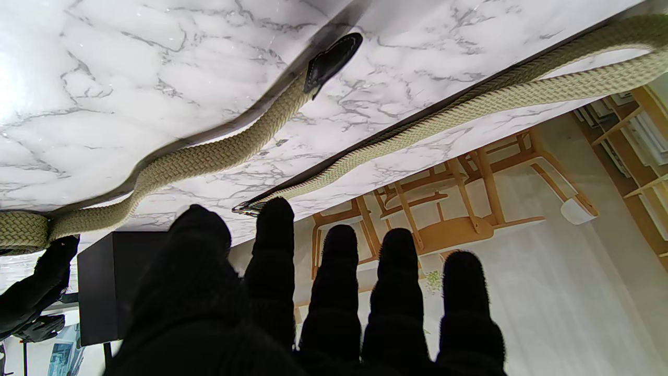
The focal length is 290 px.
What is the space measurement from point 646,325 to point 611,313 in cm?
4.6

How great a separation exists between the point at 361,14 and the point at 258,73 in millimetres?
70

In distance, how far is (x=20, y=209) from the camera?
0.894 feet

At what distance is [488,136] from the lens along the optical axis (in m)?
0.39

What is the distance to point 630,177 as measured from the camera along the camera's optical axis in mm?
517

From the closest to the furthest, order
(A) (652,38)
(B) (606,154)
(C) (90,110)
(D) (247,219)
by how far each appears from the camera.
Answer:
(C) (90,110)
(A) (652,38)
(D) (247,219)
(B) (606,154)

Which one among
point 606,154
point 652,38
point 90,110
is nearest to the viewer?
point 90,110

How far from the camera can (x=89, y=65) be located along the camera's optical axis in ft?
0.47

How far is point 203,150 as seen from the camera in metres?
0.23

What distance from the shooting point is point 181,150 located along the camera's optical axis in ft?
0.78

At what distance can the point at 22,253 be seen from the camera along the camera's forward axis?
0.29 m

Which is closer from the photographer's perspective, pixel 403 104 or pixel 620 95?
pixel 403 104

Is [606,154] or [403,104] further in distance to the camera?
[606,154]

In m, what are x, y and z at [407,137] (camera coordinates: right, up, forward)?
(0.082, 0.064, 0.292)

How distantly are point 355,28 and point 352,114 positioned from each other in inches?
3.62

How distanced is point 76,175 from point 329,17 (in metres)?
0.24

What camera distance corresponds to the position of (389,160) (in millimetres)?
390

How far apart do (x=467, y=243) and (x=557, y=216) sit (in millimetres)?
170

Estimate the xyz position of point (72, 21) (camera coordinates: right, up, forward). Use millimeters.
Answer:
(-111, 78, 122)

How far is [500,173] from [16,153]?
71.3 centimetres

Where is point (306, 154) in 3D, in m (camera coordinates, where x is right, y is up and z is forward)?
(-0.023, 0.049, 0.309)

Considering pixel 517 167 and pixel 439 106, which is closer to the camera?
pixel 439 106

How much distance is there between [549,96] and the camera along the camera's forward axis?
9.19 inches
